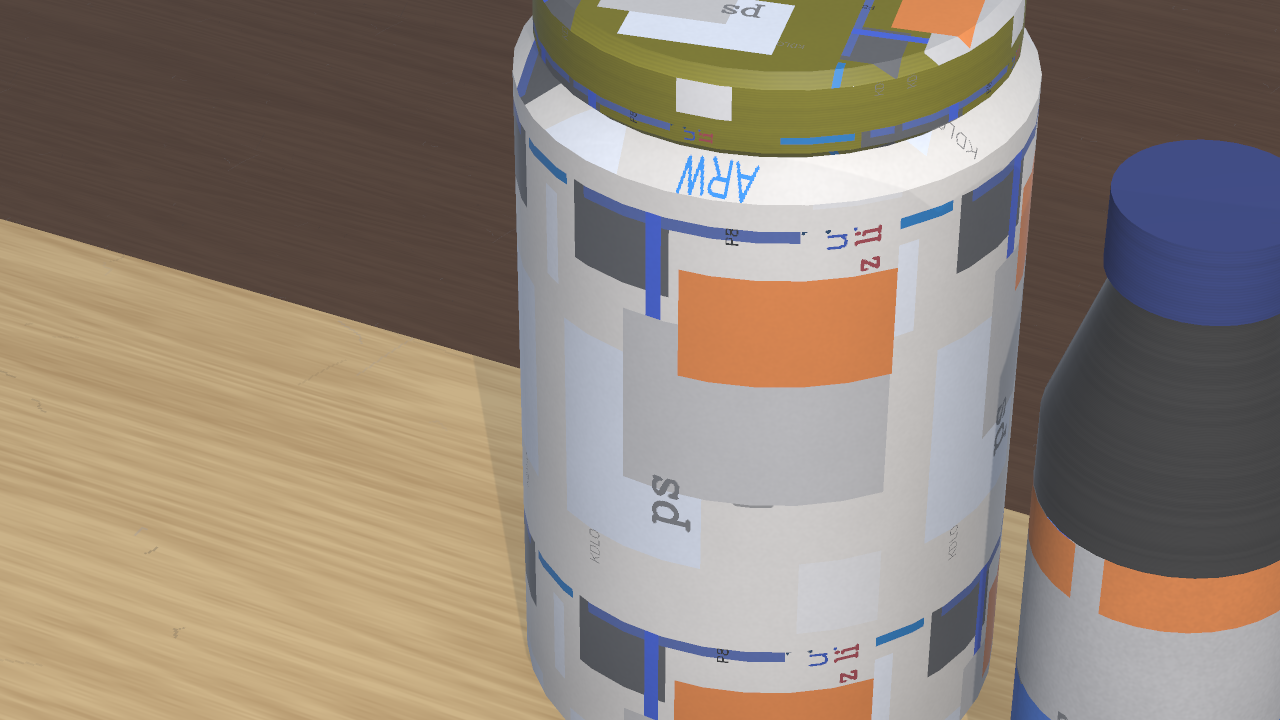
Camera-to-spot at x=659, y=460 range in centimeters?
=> Around 51.1 centimeters.
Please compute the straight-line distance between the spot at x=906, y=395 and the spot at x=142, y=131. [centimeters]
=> Around 187.4 centimeters.
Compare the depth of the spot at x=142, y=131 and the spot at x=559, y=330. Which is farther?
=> The spot at x=142, y=131.
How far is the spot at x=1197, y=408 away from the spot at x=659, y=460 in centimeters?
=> Around 9.1 centimeters.
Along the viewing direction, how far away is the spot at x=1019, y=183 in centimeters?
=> Around 50.3 centimeters.
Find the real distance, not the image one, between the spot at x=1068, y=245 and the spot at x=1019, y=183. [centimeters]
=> Around 172.1 centimeters.
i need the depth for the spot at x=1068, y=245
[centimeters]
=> Around 220.7 centimeters.
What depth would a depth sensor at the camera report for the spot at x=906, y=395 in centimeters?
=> Around 50.5 centimeters.
